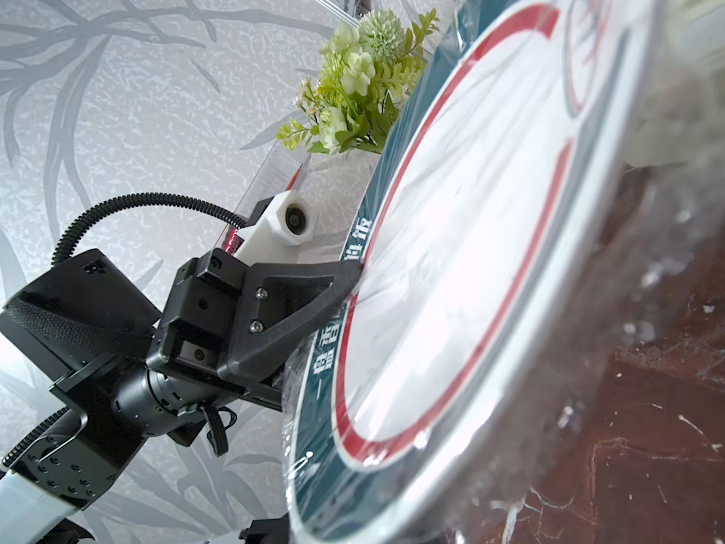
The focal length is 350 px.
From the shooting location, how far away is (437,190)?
14.3cm

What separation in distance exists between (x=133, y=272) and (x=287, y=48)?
49.1 centimetres

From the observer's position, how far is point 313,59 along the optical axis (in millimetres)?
737

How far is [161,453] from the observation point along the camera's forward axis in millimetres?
659

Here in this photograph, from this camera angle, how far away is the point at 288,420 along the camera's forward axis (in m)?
0.16

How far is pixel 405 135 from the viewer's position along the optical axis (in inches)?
7.40

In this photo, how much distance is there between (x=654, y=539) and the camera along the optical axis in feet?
0.53

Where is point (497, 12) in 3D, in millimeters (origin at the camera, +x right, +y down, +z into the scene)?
(44, -78, 112)

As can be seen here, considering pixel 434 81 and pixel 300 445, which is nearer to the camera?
pixel 300 445

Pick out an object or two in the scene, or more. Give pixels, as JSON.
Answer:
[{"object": "plastic wrap", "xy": [670, 292]}]

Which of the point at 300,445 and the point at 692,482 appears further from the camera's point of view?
the point at 692,482

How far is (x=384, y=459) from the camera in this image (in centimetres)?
8.8

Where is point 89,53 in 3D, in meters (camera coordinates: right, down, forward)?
(-0.472, -0.356, 0.686)

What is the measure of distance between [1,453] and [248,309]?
0.71 meters

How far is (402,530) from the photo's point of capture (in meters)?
0.06

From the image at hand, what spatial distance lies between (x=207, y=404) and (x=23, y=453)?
5.81 inches

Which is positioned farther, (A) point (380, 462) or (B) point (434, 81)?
(B) point (434, 81)

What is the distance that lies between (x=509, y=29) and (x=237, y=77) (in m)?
0.73
